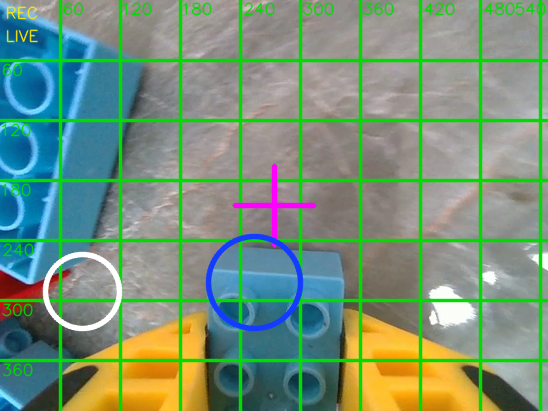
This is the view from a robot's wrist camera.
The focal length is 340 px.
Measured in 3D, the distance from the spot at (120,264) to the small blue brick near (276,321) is 0.060 m.
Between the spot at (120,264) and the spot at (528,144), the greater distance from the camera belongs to the spot at (120,264).
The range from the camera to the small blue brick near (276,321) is 0.077 m.
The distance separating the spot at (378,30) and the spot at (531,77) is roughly 0.038 m.
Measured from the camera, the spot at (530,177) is 0.083 m away.
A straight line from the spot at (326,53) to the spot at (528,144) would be 0.055 m long.
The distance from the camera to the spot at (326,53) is 0.087 m.
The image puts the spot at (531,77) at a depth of 0.079 m.
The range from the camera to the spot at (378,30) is 0.084 m.
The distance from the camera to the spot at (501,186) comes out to 0.084 m.
